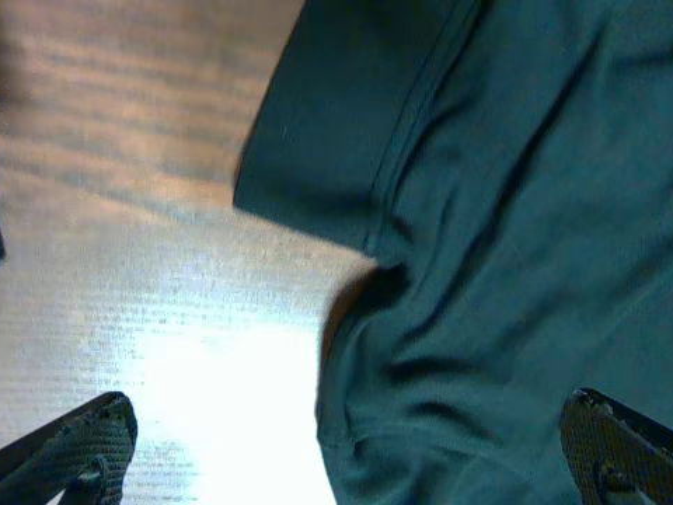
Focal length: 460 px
Prompt: What distance separates point (189, 254) from point (321, 58), in inches? Round it.
Response: Approx. 4 inches.

Prompt: How far away does point (387, 441) sit from the point where this was shot, in inches? Round it.
Response: Approx. 9 inches.

Prompt: Point (361, 125) — depth, in inches? Round it.
Response: Approx. 8 inches.

Prompt: Looking at this photo, is point (321, 58) or point (613, 271) farther from where the picture was taken?
Response: Point (613, 271).

Prompt: what is distance of point (189, 254) to the camera
Answer in inches. Round it.
Response: Approx. 8 inches.

Prompt: Find the distance between point (390, 320) and the camera. Answer in inches. Round it.
Response: Approx. 9 inches.

Prompt: the depth at point (370, 307), in inches? Round it.
Response: Approx. 9 inches.

